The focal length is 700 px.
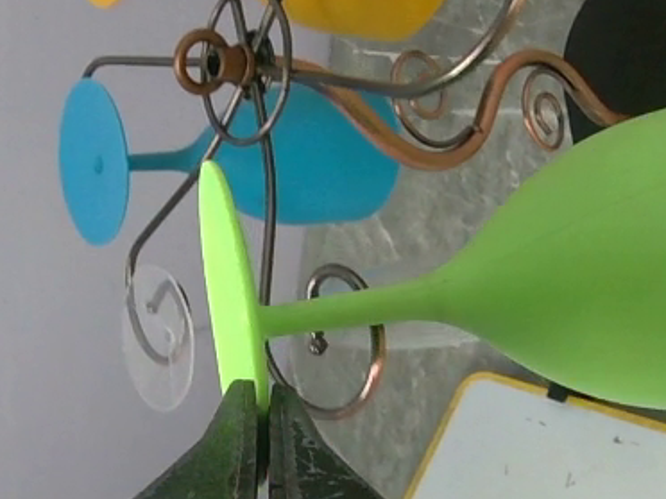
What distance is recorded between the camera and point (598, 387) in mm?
174

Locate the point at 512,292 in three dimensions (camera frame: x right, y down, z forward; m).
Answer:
(0.040, 0.010, 0.162)

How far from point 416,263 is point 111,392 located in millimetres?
309

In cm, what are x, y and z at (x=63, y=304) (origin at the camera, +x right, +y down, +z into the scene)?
(-23.6, 4.8, 59.5)

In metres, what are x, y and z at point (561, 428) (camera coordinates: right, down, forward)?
(0.154, 0.122, 0.480)

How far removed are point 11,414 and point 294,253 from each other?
0.322m

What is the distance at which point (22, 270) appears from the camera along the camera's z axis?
565 mm

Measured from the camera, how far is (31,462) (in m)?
0.608

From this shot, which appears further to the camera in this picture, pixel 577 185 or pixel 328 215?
pixel 328 215

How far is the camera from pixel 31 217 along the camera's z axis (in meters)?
0.560

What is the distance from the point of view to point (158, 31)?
0.593 metres

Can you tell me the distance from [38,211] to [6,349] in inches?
4.78

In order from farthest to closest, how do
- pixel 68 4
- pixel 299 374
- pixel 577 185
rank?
pixel 299 374
pixel 68 4
pixel 577 185

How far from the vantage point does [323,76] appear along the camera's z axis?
22.6 cm

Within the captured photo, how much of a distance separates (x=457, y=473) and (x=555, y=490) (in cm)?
7.6

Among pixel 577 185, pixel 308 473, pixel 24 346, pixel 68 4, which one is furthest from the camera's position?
pixel 24 346

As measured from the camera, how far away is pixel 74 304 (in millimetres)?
602

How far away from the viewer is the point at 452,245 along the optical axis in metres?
0.596

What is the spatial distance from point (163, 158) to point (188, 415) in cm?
43.4

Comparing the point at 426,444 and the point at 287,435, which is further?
the point at 426,444

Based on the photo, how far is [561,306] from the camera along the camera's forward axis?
16.0 cm

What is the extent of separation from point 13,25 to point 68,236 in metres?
0.170

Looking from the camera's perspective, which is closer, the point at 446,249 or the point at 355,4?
the point at 355,4
